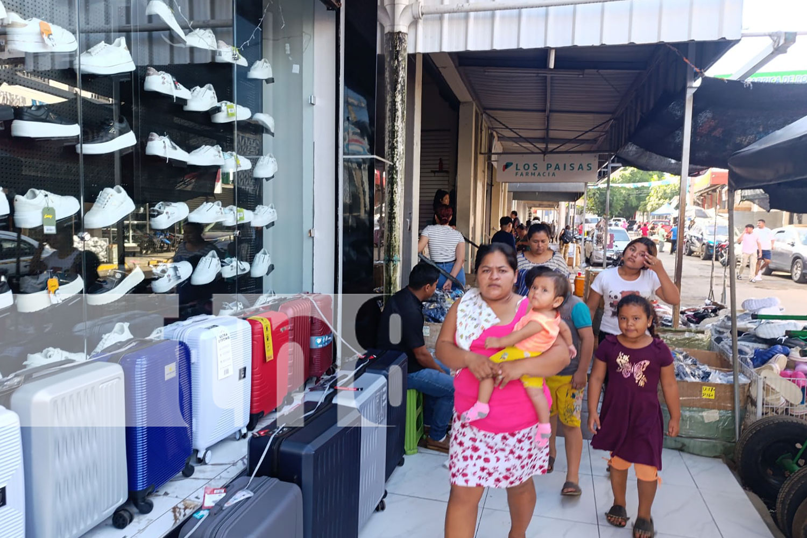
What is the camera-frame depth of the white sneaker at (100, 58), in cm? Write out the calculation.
Edge pixels: (74, 67), (130, 53)
Physical span parallel to the image plane ≈ 32.0 cm
Apparent span = √((130 - 74)² + (67 - 53)²) = 58 px
Focal length ≈ 530 px
Depth = focal length × physical span / apparent span = 530 × 32.0 / 58 = 292.4 cm
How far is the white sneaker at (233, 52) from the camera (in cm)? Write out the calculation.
Edge pixels: (215, 56), (247, 62)
Physical span parallel to the image plane ≈ 24.1 cm
Apparent span = √((247 - 215)² + (62 - 56)²) = 33 px
Depth = focal length × physical span / apparent span = 530 × 24.1 / 33 = 387.1 cm
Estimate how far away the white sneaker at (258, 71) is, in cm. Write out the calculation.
Edge pixels: (247, 76), (273, 76)
Physical span parallel to the image plane ≈ 21.5 cm
Apparent span = 273 - 247 = 26 px
Depth = focal length × physical span / apparent span = 530 × 21.5 / 26 = 438.3 cm
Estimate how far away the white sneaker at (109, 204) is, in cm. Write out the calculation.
Edge pixels: (83, 226), (128, 194)
Physical span parallel to the image plane ≈ 30.6 cm
Apparent span = √((128 - 83)² + (226 - 194)²) = 55 px
Depth = focal length × physical span / apparent span = 530 × 30.6 / 55 = 294.9 cm
